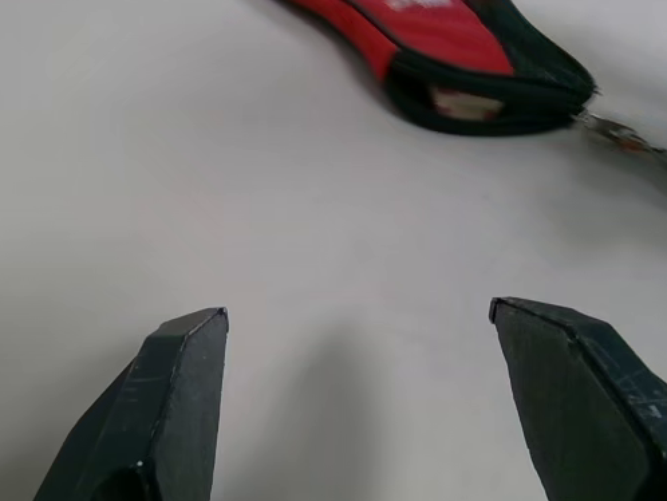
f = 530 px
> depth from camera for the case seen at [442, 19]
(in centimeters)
approximately 25.4 cm
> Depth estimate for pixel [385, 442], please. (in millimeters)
approximately 127 mm
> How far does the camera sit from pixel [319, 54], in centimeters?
approximately 25.1 cm
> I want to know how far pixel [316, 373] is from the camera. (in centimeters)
approximately 13.5 cm
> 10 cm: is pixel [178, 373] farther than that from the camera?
no
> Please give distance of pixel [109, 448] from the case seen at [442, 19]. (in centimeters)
approximately 24.8 cm
